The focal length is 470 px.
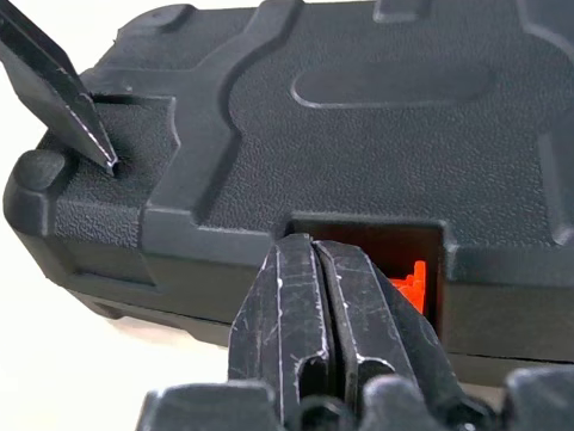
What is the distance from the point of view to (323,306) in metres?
0.070

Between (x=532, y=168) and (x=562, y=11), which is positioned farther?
(x=562, y=11)

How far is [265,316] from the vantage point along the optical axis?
68 mm

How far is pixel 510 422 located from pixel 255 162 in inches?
3.75

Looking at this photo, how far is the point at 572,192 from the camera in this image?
10.3 cm

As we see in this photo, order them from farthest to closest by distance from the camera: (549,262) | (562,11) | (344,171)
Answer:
(562,11), (344,171), (549,262)

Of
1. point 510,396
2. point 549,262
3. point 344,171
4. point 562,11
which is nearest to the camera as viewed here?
point 510,396

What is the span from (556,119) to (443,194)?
39mm

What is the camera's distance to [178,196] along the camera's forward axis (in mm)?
123

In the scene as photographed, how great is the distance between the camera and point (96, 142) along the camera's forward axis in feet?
0.446

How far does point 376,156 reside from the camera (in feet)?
0.402

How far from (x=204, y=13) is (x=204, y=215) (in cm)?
11.6

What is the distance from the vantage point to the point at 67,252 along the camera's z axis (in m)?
0.137

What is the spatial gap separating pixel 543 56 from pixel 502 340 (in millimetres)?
85

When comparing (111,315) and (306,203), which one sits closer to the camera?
(306,203)

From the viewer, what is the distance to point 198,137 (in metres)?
0.139

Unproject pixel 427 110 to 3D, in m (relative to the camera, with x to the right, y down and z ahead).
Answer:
(0.039, -0.029, 0.131)

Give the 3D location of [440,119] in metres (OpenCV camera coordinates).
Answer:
(0.041, -0.025, 0.128)

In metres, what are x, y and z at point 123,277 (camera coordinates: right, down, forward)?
(-0.048, 0.018, 0.138)

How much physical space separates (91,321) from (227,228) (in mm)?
82

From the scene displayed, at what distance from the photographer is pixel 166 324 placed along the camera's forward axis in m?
0.154

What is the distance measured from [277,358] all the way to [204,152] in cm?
8.5
